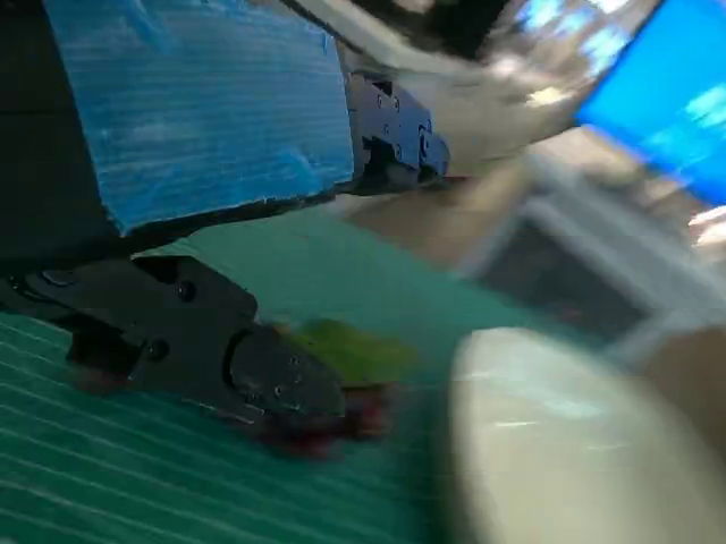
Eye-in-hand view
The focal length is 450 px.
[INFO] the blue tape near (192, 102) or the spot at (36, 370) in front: the blue tape near (192, 102)
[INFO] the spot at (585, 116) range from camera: 1199 millimetres
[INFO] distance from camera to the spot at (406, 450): 307 millimetres
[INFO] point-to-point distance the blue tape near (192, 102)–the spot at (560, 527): 389 millimetres
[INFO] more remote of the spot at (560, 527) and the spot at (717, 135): the spot at (717, 135)
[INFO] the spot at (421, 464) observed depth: 306 millimetres
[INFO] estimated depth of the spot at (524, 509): 324 millimetres
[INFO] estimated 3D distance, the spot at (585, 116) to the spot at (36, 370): 1337 millimetres
